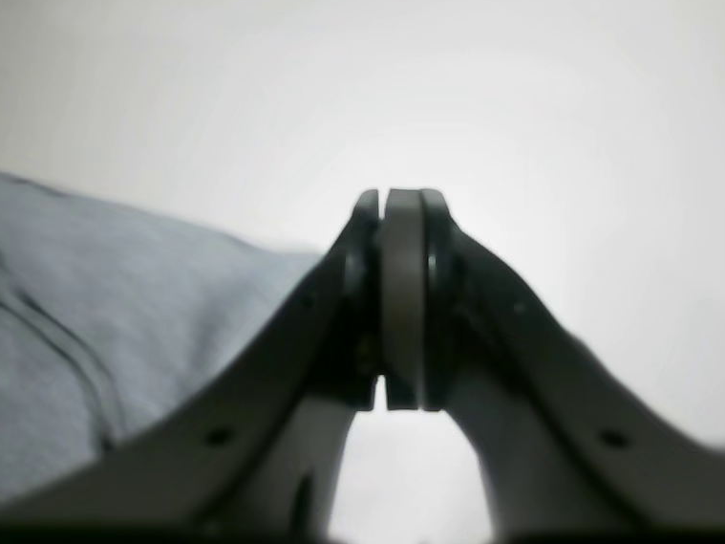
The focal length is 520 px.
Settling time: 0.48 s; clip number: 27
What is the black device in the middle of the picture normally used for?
Gripping and picking things up
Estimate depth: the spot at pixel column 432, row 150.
Roughly 26.3 centimetres.
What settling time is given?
0.48 s
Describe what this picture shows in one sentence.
A dark gripper reaches over a pale, plain surface with a blurry grey-blue piece of fabric lying on the left.
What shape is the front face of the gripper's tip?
It is a tall, narrow rectangle.
